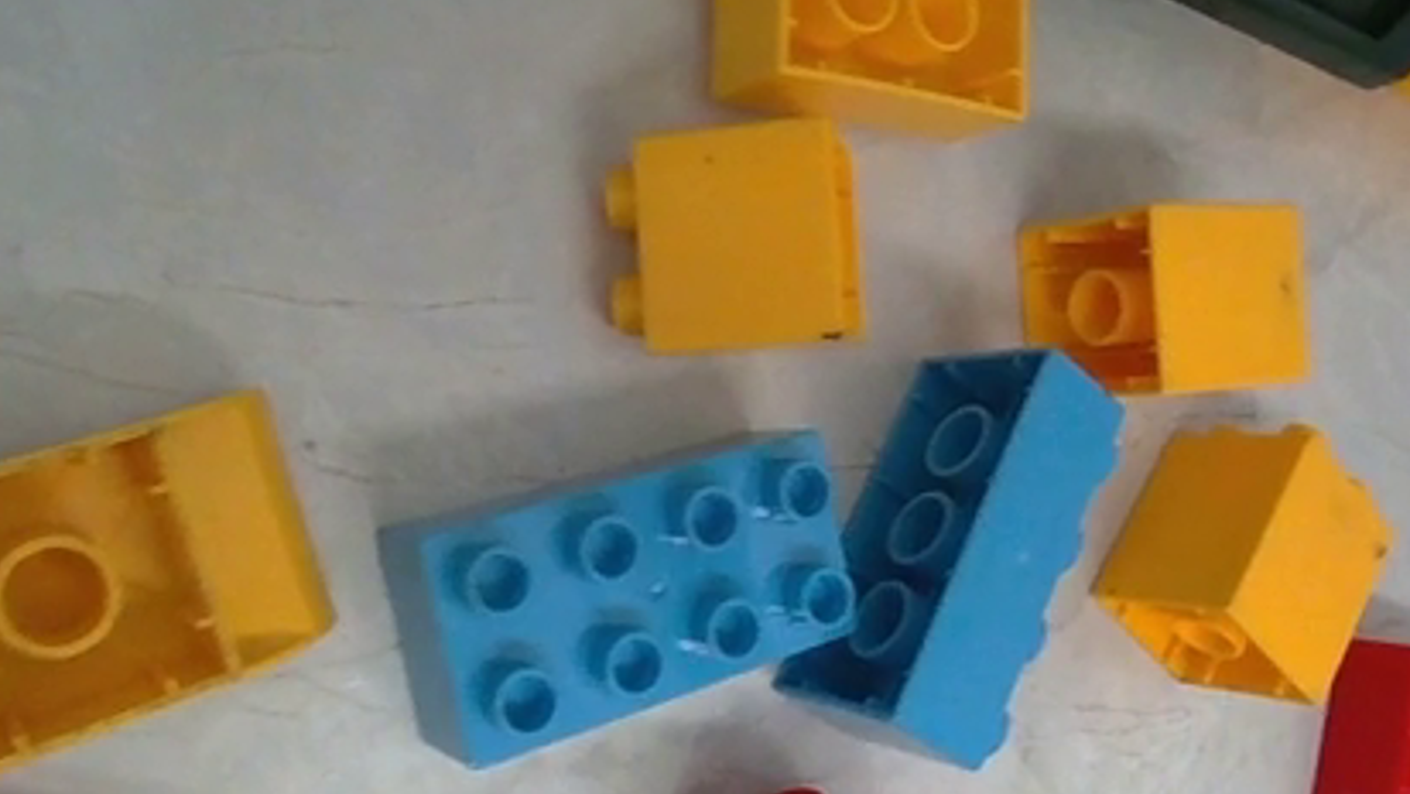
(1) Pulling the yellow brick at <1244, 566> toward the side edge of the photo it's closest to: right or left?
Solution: right
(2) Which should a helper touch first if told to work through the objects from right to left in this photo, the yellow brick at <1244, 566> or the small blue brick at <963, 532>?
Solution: the yellow brick
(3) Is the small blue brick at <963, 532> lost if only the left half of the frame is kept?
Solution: yes
